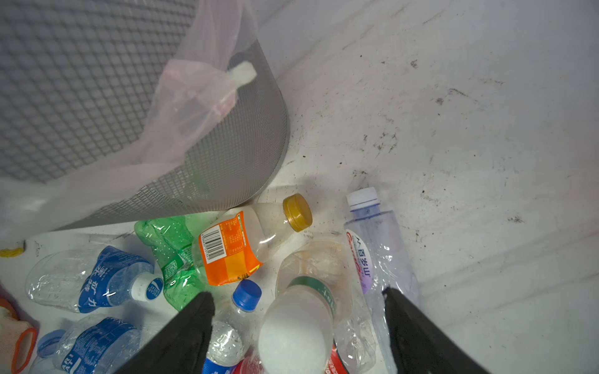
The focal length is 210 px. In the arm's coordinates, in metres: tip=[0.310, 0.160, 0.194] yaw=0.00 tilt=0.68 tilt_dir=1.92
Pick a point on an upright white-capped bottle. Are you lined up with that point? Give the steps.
Upright white-capped bottle: pixel (296, 330)
Where the gripper would land if lowered straight down: (331, 247)
Offset right in the image ≈ -0.003 m
Offset up in the image ≈ -0.019 m
Image right, in the arm's axes = (cos(yaw), sin(yaw)) = (cos(0.00), sin(0.00)) = (1.000, 0.000)
Image up, in the arm's axes = (-sin(yaw), cos(yaw)) = (0.000, 1.000)
Move = offset right × image right + offset up × image up = -0.003 × (1.000, 0.000) + (-0.019) × (0.000, 1.000) = (-0.003, -0.019) m
New position = tip + move = (0.310, 0.160) + (-0.003, -0.019) = (0.307, 0.141) m
Distance to move = √((-0.003)² + (-0.019)²) = 0.019 m
Lined up (within 0.02 m)? 0.019 < 0.02, so yes
